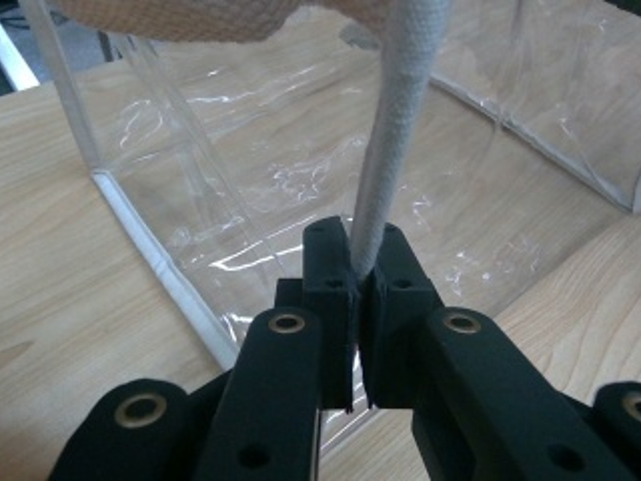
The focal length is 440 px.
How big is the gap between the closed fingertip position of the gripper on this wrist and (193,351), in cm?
10.9

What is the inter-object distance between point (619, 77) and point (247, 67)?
30.0 cm

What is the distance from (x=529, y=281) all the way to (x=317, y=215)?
117 millimetres

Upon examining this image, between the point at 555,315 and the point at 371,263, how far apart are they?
16.8 centimetres

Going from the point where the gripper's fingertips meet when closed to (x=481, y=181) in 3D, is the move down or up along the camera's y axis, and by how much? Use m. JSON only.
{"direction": "up", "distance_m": 0.044}

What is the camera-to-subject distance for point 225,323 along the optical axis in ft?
0.657

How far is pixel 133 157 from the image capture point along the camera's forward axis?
0.867 ft

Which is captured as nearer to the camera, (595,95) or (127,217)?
(127,217)

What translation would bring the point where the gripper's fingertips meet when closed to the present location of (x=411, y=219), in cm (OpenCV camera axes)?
(4.5, -2.0, 13.4)

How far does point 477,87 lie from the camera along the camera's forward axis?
335 mm

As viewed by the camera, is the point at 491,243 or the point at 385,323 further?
the point at 491,243

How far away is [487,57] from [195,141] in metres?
0.252

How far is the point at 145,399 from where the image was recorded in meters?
0.060

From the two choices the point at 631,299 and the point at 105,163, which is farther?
the point at 105,163

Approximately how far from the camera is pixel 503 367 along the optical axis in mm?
63

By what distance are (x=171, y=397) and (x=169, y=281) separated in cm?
16.1

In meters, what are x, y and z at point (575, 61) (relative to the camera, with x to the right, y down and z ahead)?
(0.214, -0.151, 0.369)

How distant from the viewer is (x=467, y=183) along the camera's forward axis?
269mm

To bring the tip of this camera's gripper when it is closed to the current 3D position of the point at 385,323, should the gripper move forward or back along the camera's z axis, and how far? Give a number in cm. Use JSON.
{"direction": "back", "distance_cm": 3.3}

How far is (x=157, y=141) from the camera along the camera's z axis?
274 mm

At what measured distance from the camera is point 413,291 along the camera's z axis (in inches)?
3.16

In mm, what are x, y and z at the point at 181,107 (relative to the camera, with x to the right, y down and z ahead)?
(-92, -88, 285)

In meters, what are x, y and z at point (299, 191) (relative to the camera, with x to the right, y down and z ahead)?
(-0.012, -0.029, 0.255)

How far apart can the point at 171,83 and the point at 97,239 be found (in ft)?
0.460

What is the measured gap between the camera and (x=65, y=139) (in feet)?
0.891

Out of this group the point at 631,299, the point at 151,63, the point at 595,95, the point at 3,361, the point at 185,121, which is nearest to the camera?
the point at 3,361

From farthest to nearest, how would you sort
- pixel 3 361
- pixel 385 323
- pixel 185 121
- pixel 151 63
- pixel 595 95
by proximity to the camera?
pixel 595 95 → pixel 151 63 → pixel 185 121 → pixel 3 361 → pixel 385 323
